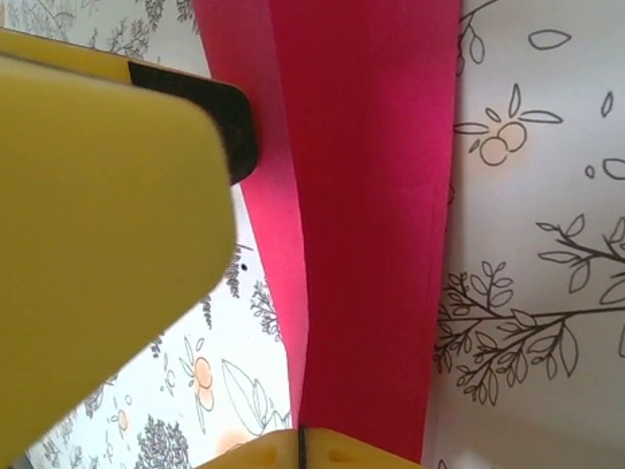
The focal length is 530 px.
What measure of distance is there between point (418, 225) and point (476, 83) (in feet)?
0.087

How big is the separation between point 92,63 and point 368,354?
0.071 metres

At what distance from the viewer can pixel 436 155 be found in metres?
0.096

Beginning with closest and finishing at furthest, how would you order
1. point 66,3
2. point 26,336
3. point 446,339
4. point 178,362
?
1. point 26,336
2. point 446,339
3. point 178,362
4. point 66,3

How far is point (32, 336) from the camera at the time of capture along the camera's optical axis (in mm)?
33

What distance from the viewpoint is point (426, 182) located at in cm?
9.7

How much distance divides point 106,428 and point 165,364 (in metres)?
0.080

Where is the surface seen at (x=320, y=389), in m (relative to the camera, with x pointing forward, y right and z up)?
(0.099, 0.001, -0.029)

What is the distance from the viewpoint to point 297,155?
0.306 ft

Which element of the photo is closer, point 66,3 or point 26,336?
point 26,336

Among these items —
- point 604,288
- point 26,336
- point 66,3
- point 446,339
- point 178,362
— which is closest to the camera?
point 26,336

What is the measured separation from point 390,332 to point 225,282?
72 millimetres

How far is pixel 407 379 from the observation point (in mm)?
99

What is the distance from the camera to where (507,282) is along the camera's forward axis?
9.0 centimetres

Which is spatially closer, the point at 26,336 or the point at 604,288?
the point at 26,336

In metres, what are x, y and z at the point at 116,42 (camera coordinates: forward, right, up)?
(0.214, -0.080, 0.079)

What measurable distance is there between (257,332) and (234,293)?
0.58 inches

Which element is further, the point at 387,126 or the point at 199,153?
the point at 387,126

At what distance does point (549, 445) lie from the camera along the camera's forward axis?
0.279 ft

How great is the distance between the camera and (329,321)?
97mm

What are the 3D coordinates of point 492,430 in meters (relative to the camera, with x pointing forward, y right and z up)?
(0.093, 0.032, -0.035)

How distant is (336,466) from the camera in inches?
2.92
